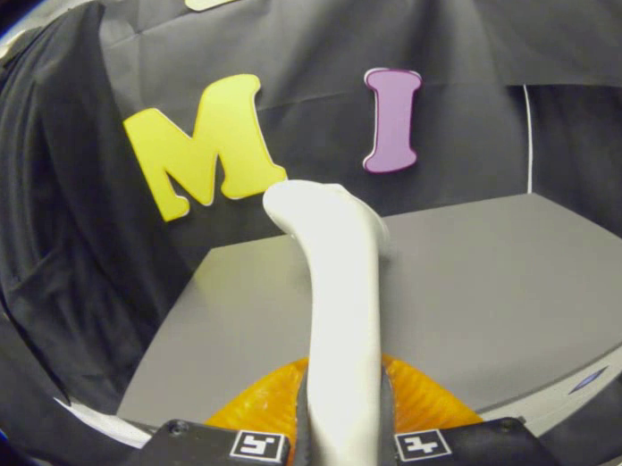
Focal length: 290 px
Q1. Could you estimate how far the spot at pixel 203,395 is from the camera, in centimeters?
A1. 15.9 cm

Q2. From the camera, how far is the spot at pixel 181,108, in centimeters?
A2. 55.1 cm

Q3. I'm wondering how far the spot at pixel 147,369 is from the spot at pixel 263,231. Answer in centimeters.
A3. 52.8 cm

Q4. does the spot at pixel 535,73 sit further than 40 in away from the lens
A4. no

